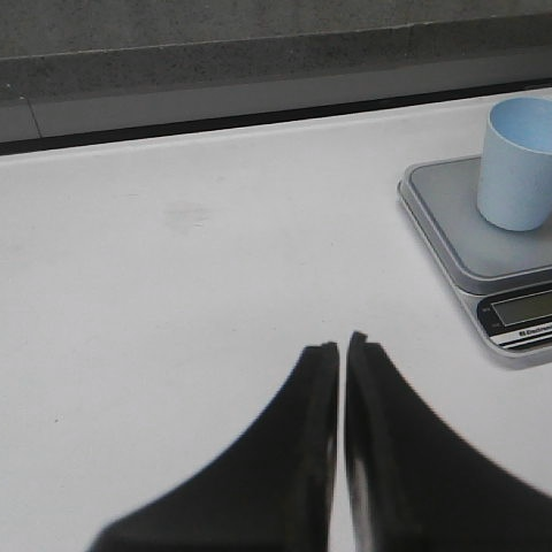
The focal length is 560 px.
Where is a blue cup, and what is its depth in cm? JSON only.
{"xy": [538, 140], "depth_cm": 44.1}
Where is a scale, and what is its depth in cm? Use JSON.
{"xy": [551, 286], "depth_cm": 42.8}
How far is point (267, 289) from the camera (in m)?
0.44
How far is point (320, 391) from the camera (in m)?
0.10
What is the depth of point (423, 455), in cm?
7.6
